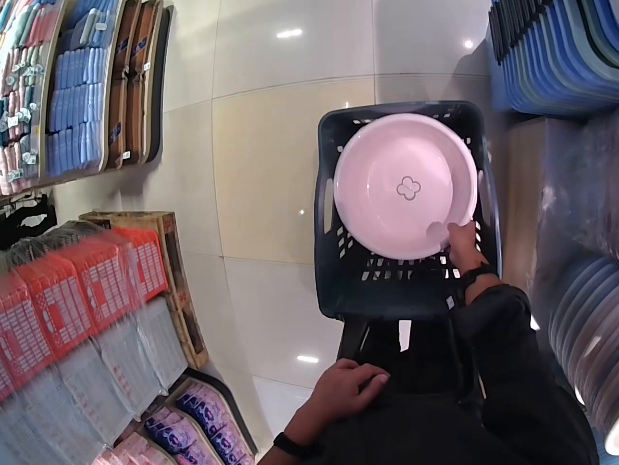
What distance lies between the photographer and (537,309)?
0.65 meters

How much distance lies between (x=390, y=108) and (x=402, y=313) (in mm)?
463

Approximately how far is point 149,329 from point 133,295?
228 millimetres

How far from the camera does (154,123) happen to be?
4.465ft

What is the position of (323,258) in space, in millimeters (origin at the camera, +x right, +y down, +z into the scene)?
(30, 55, 637)

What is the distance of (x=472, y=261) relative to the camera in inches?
18.40

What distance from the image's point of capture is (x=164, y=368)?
141.1 cm

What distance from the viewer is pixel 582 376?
35.0 cm

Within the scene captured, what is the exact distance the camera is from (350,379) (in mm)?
390

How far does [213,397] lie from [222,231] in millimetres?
1094

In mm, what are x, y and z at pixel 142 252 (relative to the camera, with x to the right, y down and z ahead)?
(-851, 103, 1319)

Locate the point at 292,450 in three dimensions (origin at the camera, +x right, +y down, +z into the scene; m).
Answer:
(-0.041, 0.314, 0.343)

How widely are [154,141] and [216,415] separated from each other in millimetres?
1673

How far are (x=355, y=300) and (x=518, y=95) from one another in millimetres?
634

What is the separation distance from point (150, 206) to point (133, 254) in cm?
42.2

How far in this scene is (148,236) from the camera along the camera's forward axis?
4.459 ft

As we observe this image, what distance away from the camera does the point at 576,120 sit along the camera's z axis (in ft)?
1.39

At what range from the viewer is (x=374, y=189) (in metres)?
0.76
